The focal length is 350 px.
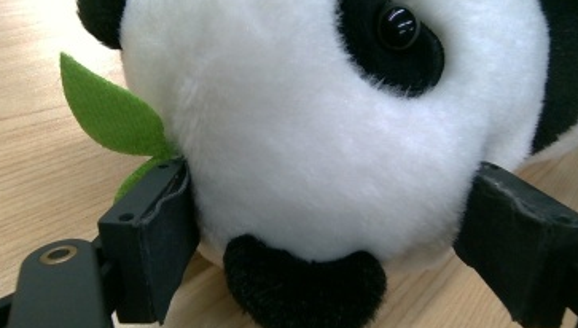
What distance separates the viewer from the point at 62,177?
5.25 inches

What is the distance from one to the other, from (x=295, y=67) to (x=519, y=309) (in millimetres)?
70

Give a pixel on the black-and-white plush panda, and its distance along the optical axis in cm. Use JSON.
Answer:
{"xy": [324, 124], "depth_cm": 8.4}

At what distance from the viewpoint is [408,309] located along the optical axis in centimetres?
13.4

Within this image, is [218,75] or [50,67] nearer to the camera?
[218,75]

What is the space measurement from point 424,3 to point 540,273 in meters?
0.066

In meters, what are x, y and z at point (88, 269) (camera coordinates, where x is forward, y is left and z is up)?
(0.060, 0.035, -0.019)

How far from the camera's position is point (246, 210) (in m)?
0.082

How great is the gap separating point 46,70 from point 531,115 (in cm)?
20.0

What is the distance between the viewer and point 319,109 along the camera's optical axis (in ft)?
0.276

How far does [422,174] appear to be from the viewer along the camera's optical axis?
0.086 m

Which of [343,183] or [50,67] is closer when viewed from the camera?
[343,183]

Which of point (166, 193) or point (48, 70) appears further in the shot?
point (48, 70)

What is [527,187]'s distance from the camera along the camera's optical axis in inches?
2.92

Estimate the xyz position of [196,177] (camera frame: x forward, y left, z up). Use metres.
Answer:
(0.088, 0.024, -0.003)

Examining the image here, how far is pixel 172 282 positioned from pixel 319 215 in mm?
38

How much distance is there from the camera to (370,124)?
0.278ft

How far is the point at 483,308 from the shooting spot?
0.464 ft
